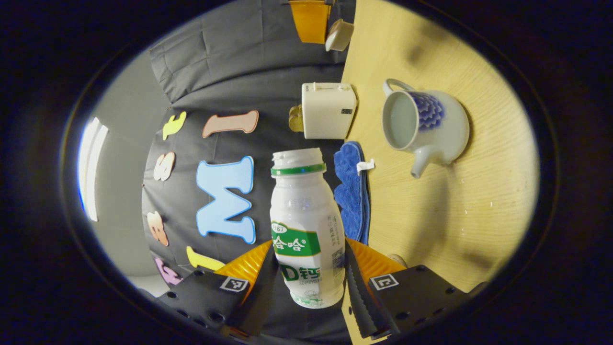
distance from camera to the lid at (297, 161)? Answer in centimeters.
~9.5 cm.
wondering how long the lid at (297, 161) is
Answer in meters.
~0.032 m.
